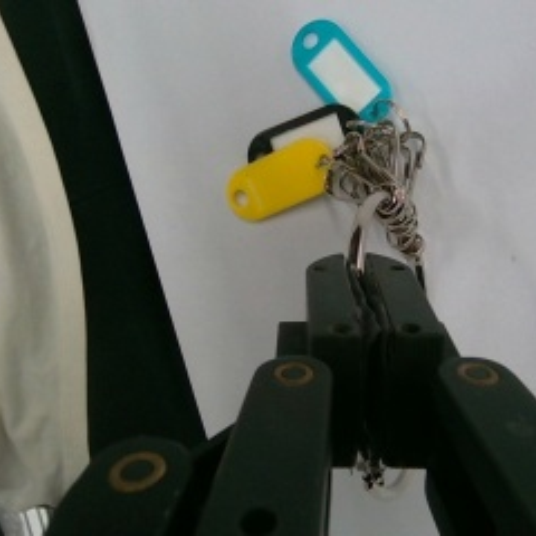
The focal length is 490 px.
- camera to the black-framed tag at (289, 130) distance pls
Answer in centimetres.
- 19.2 cm
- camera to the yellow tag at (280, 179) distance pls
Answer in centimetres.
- 18.9 cm
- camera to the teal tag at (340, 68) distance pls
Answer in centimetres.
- 18.3 cm
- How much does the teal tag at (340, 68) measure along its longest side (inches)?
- 1.8 in
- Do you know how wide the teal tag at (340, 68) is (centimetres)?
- 2.3 cm
